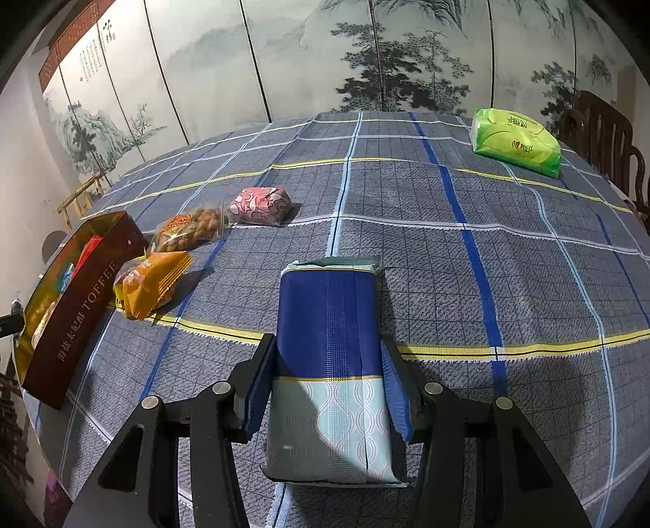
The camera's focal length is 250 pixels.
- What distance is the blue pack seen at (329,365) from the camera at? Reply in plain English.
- The blue pack seen at (329,365) sits about 10.6 centimetres away.
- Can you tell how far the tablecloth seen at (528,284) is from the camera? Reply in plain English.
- Looks like 13.2 centimetres.
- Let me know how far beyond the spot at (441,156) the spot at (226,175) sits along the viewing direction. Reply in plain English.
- The spot at (226,175) is 5.2 centimetres farther back.
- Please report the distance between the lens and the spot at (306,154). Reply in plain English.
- The spot at (306,154) sits about 31.4 centimetres away.
